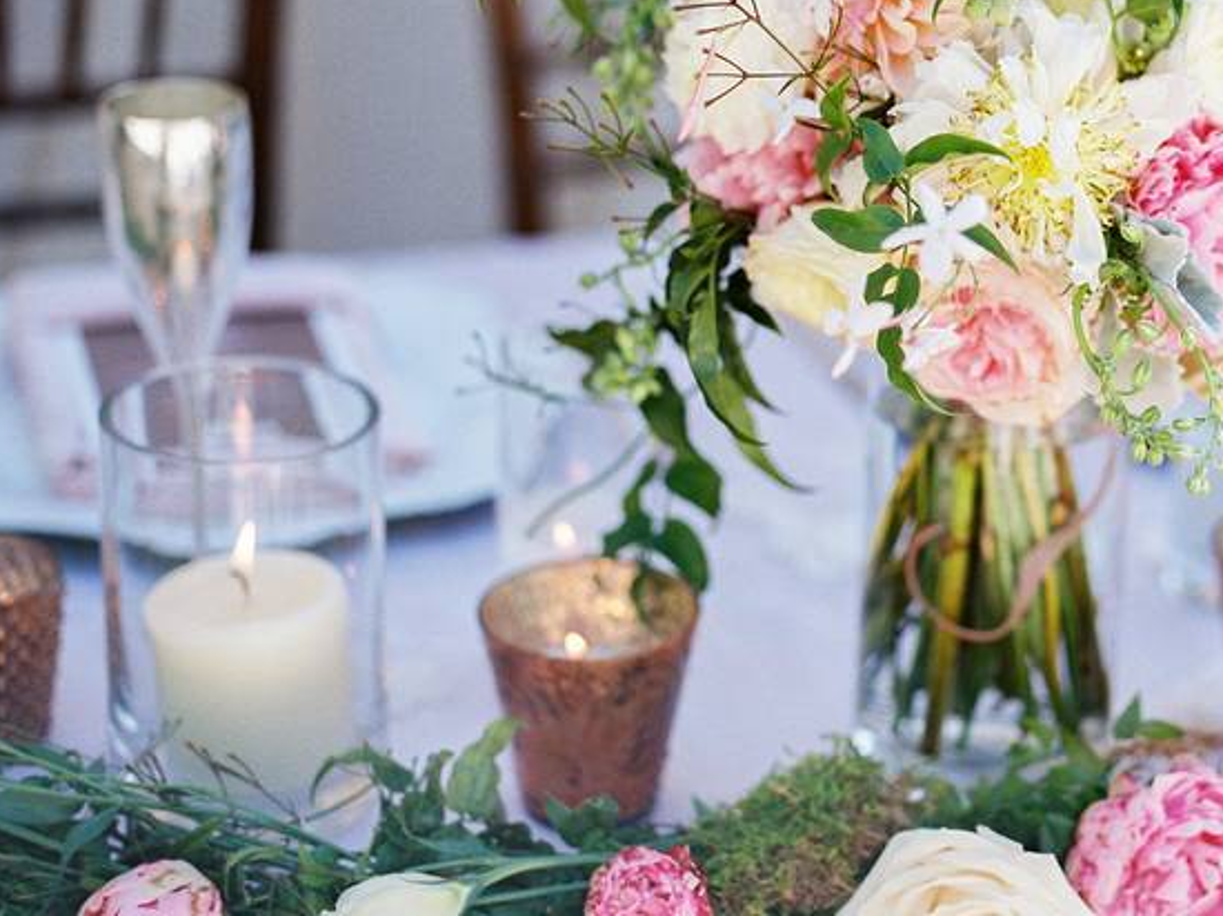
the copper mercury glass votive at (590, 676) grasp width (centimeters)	7
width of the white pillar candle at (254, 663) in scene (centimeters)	7
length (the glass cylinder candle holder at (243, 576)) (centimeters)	16
